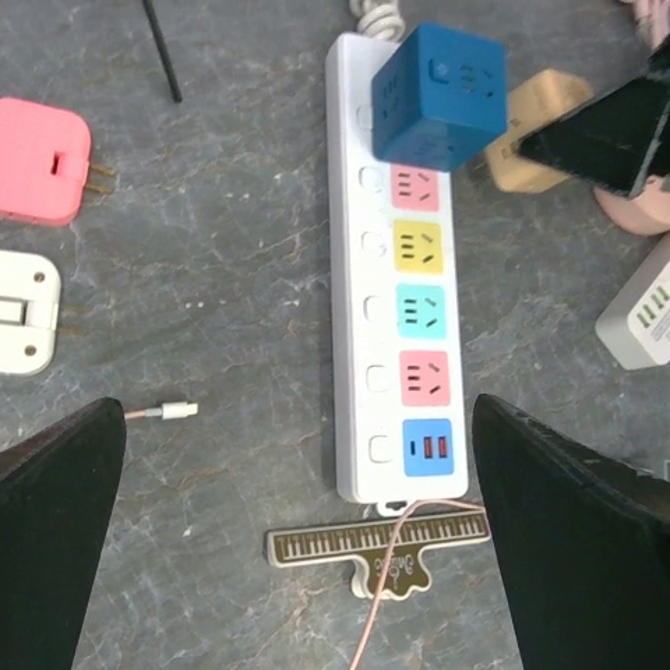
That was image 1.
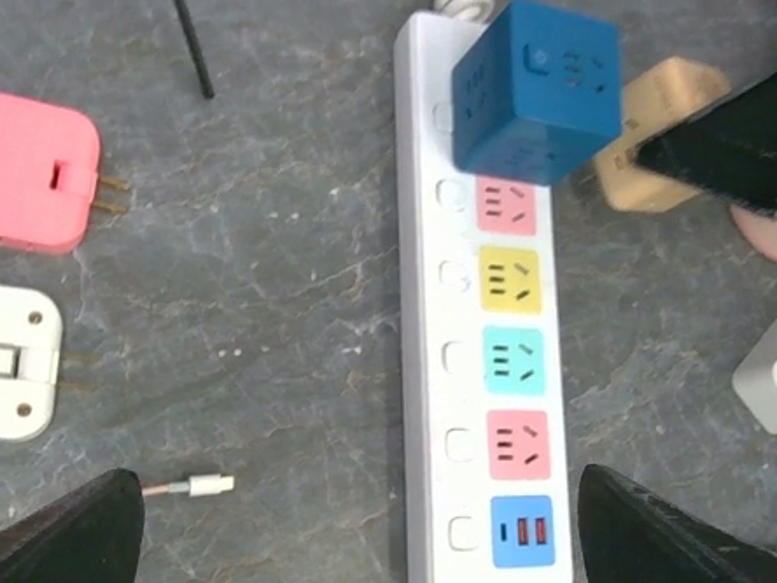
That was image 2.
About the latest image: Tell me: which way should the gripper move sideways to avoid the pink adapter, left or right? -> Right.
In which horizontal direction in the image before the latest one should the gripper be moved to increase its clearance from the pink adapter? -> Right.
